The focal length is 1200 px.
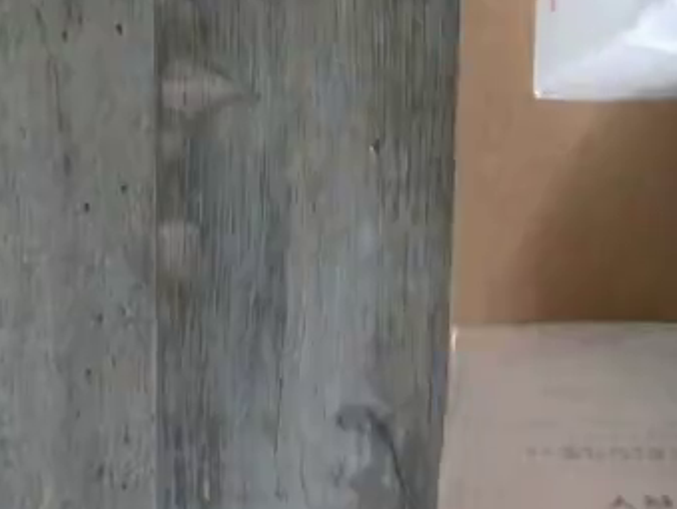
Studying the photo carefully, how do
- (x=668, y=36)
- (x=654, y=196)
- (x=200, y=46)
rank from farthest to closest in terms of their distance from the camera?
(x=200, y=46), (x=654, y=196), (x=668, y=36)

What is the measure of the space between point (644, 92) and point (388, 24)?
0.118 metres

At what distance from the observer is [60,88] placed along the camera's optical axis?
38.0cm

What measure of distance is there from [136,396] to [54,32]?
0.116 m

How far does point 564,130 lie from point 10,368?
0.633ft

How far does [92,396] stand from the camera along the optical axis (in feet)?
1.269

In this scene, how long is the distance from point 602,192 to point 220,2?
141 mm

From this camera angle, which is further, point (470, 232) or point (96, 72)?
point (96, 72)

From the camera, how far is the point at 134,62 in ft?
1.242

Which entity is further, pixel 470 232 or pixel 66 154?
pixel 66 154

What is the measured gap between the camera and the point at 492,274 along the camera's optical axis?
307 mm

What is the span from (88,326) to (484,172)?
14.7 centimetres

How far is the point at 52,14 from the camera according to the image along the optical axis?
378 mm

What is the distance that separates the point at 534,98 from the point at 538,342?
0.211ft

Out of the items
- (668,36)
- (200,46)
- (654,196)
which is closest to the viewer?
(668,36)

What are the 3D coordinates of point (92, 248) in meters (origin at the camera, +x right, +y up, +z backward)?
(-0.077, 0.002, -0.383)

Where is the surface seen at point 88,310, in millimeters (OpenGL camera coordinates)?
(-78, -18, -385)

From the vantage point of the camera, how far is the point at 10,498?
0.391 metres

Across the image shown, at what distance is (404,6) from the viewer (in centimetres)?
37.3

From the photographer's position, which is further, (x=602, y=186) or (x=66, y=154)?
(x=66, y=154)

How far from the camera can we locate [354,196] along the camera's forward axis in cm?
37.8

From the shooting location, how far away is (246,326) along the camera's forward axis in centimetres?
38.3

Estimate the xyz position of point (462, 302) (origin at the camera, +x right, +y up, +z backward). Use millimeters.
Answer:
(32, -12, -309)
